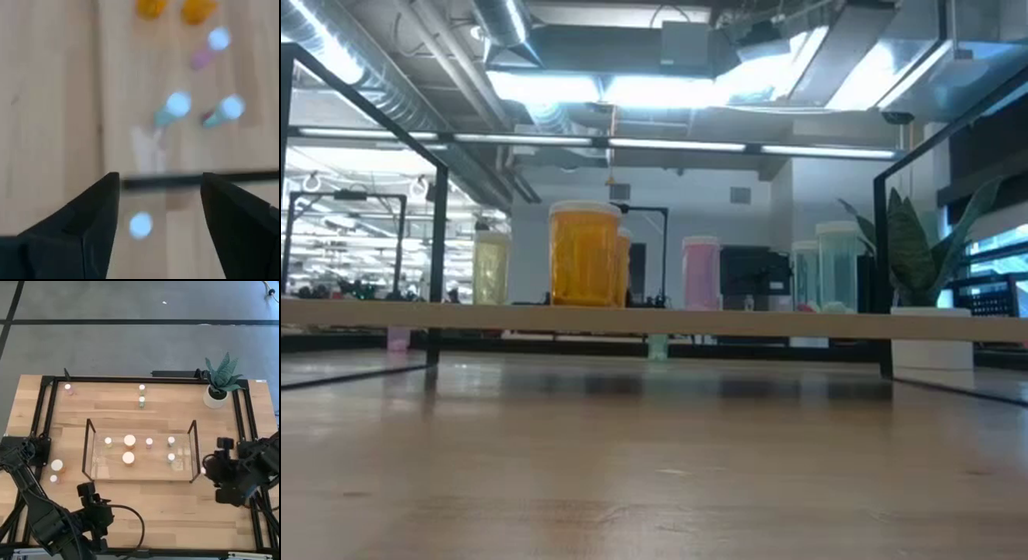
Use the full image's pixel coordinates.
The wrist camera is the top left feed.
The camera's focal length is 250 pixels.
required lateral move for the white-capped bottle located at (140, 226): left
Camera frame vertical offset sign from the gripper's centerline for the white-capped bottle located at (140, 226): down
